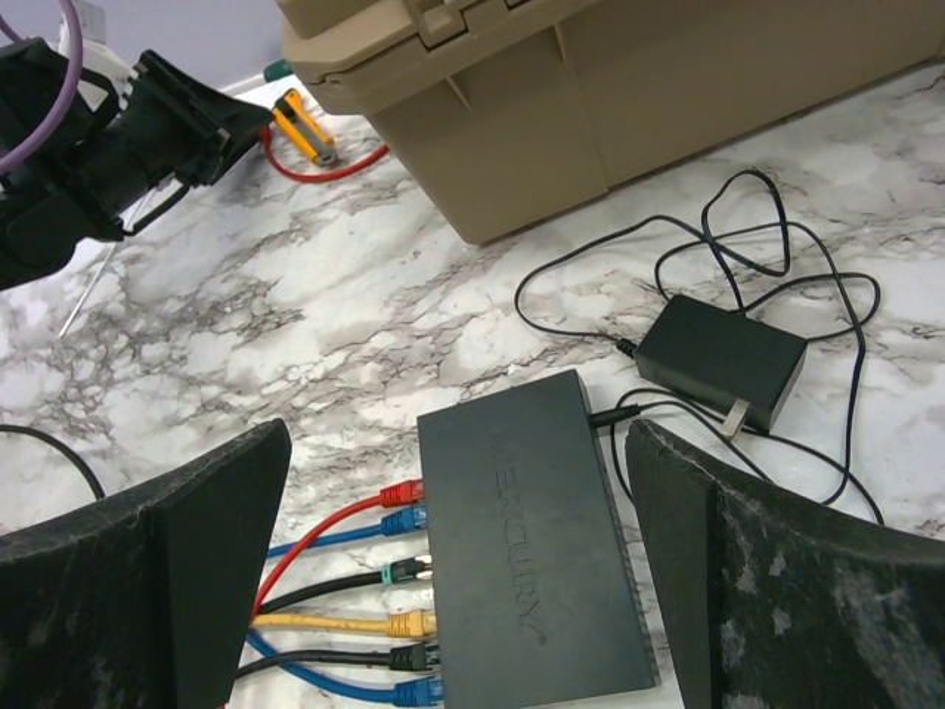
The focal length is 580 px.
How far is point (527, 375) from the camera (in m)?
0.362
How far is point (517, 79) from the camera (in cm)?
29.5
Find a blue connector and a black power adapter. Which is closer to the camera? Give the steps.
Blue connector: at (405, 520), depth ~ 33.1 cm
Black power adapter: at (706, 353), depth ~ 29.1 cm
Depths: 29.1 < 33.1
Closer to the camera: black power adapter
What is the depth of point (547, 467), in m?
0.306
